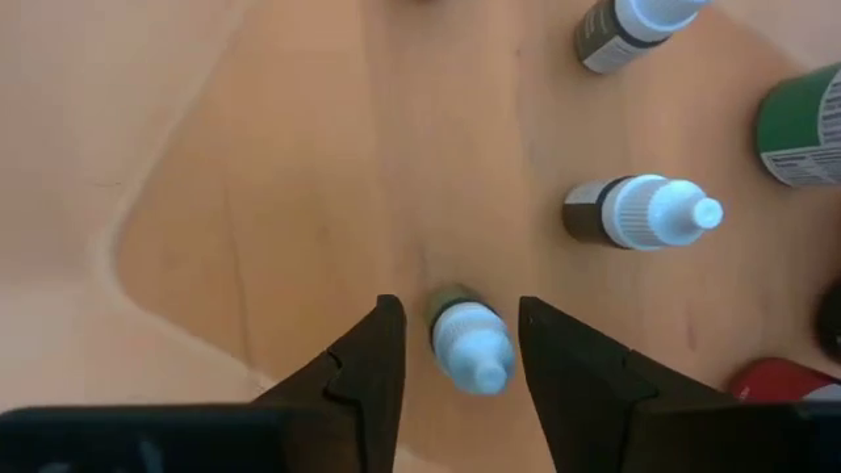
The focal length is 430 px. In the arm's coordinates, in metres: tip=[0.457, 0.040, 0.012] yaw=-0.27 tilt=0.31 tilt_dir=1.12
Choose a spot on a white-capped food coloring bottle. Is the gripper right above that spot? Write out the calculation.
White-capped food coloring bottle: pixel (469, 347)
Going straight down, the gripper lands at: (462, 311)
Gap right in the image ≈ -0.001 m
Gap up in the image ≈ -0.003 m
Image right, in the arm's axes = (cos(yaw), sin(yaw)) = (cos(-0.27), sin(-0.27)) = (0.964, -0.267)
Image up, in the arm's axes = (-sin(yaw), cos(yaw)) = (0.267, 0.964)
Move = gap right · image right + gap up · image up = -0.001 · (0.964, -0.267) + (-0.003) · (0.267, 0.964) = (-0.002, -0.003) m
Goal = tip + move = (0.457, 0.040) + (-0.002, -0.003) = (0.455, 0.037) m
Length of the move = √((-0.002)² + (-0.003)²) = 0.004 m
Lined up (within 0.02 m)? 0.004 < 0.02, so yes
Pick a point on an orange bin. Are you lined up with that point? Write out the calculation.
Orange bin: pixel (263, 197)
Going straight down, the gripper lands at: (462, 311)
Gap right in the image ≈ -0.055 m
Gap up in the image ≈ 0.029 m
Image right, in the arm's axes = (cos(yaw), sin(yaw)) = (cos(-0.27), sin(-0.27)) = (0.964, -0.267)
Image up, in the arm's axes = (-sin(yaw), cos(yaw)) = (0.267, 0.964)
Move = gap right · image right + gap up · image up = -0.055 · (0.964, -0.267) + 0.029 · (0.267, 0.964) = (-0.045, 0.043) m
Goal = tip + move = (0.457, 0.040) + (-0.045, 0.043) = (0.412, 0.083) m
Length of the move = √((-0.045)² + 0.043²) = 0.062 m
Lined up (within 0.02 m)? 0.062 ≥ 0.02, so no
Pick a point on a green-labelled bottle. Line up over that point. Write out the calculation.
Green-labelled bottle: pixel (803, 125)
Going straight down, the gripper lands at: (462, 311)
Gap right in the image ≈ 0.100 m
Gap up in the image ≈ 0.052 m
Image right, in the arm's axes = (cos(yaw), sin(yaw)) = (cos(-0.27), sin(-0.27)) = (0.964, -0.267)
Image up, in the arm's axes = (-sin(yaw), cos(yaw)) = (0.267, 0.964)
Move = gap right · image right + gap up · image up = 0.100 · (0.964, -0.267) + 0.052 · (0.267, 0.964) = (0.110, 0.023) m
Goal = tip + move = (0.457, 0.040) + (0.110, 0.023) = (0.567, 0.063) m
Length of the move = √(0.110² + 0.023²) = 0.112 m
Already lined up (within 0.02 m)? 0.112 ≥ 0.02, so no
